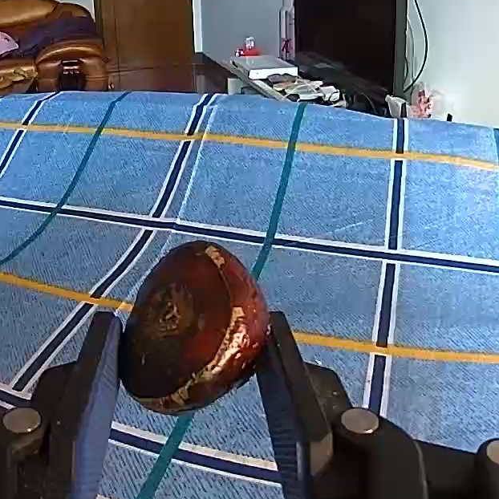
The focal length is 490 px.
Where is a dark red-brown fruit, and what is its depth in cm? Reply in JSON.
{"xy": [196, 325], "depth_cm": 10.5}
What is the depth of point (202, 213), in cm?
32.8
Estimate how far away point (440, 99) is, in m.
1.393
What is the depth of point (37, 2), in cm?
357.9
